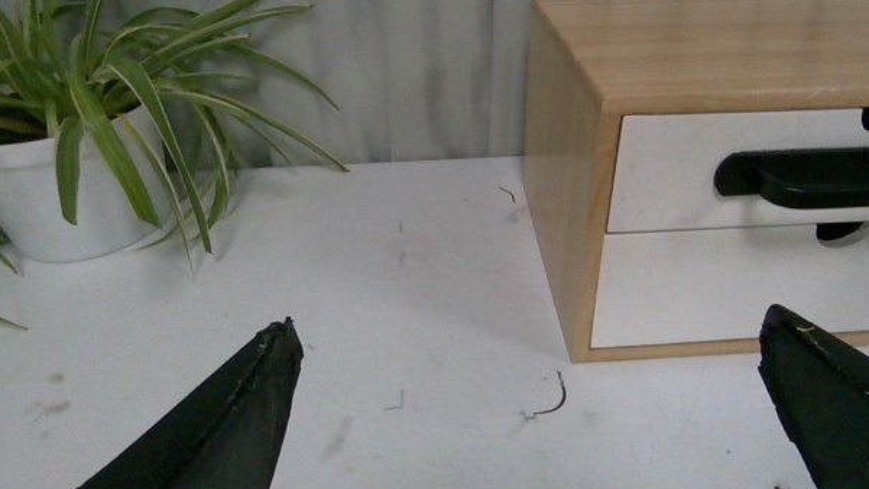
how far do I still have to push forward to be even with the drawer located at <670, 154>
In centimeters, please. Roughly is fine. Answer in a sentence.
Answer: The fingertips would draw even with the drawer located at <670, 154> after a forward move of 22 cm.
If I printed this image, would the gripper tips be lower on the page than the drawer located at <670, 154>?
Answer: Yes.
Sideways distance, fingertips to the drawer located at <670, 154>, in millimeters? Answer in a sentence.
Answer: The left/right gap between the gripper fingers and the drawer located at <670, 154> measures 112 mm to the right.
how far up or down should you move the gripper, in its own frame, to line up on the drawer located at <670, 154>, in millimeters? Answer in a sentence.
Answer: The up/down offset of the drawer located at <670, 154> from the tool axis, in the gripper's own frame, is 78 mm down.
